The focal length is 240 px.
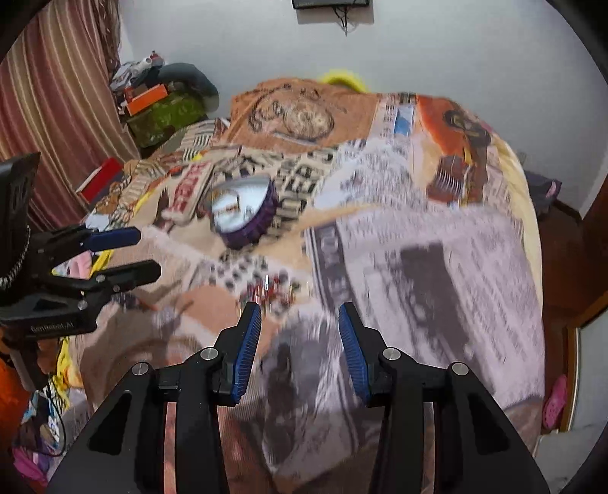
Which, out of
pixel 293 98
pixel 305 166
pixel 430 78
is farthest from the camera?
pixel 430 78

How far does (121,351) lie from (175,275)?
0.398ft

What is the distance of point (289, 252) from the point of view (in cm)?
21.9

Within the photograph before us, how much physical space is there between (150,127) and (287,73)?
98.1cm

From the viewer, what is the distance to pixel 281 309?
18.5cm

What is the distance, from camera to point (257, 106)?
1.734 feet

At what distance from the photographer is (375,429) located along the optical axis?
0.353ft

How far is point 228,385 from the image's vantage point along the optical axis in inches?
2.53

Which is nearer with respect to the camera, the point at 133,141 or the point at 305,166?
the point at 305,166

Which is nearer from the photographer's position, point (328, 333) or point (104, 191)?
point (328, 333)

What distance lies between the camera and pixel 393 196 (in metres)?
0.261

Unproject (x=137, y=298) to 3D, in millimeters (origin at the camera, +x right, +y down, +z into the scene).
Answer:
(-204, 62, 232)

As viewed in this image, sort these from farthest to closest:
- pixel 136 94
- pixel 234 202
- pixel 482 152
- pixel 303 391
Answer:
pixel 136 94 → pixel 482 152 → pixel 234 202 → pixel 303 391

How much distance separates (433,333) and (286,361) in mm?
124

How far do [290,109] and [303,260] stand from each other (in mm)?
484

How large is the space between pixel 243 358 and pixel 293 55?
1519 mm

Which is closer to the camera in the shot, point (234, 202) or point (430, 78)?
point (234, 202)

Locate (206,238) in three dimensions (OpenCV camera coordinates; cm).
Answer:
(-13.0, -1.1, 29.7)

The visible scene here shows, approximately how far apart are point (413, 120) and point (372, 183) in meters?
0.430

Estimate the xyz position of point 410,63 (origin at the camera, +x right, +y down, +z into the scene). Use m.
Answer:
(0.580, -0.979, 0.877)

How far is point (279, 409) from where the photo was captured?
124 mm

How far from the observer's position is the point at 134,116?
1.119 m

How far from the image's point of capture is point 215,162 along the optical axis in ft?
1.274
